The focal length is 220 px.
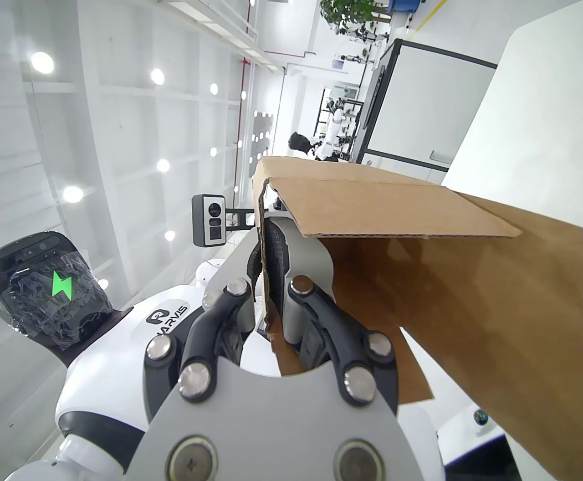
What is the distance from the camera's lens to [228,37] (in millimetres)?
4598

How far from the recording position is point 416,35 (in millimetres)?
3298

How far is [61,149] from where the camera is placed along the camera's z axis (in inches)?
101.22

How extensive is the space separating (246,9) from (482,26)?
18.980 ft

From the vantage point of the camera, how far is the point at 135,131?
344.7cm

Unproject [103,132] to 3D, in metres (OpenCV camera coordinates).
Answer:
(-2.373, -1.370, 2.804)

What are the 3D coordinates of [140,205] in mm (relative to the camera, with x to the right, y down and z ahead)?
(-2561, -537, 3943)

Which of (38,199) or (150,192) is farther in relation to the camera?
(150,192)

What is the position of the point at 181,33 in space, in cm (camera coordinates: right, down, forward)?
(-184.2, -373.6, 381.0)

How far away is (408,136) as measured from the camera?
780 millimetres

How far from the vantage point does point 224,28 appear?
160.53 inches

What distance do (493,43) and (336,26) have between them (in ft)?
16.998

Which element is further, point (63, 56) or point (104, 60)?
point (104, 60)

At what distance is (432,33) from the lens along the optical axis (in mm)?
2689

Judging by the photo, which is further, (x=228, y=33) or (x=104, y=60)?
(x=228, y=33)

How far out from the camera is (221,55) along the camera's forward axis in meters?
5.019

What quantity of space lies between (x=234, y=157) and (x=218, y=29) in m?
3.208

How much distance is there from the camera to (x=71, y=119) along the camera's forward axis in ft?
8.614

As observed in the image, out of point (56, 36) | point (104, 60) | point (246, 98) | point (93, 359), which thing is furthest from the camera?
point (246, 98)

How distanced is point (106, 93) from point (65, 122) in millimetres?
697

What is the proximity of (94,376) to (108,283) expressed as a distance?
4.367 metres

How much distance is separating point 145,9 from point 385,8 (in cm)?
443.4

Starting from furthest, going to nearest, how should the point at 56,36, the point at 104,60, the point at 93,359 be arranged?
the point at 104,60 > the point at 56,36 > the point at 93,359
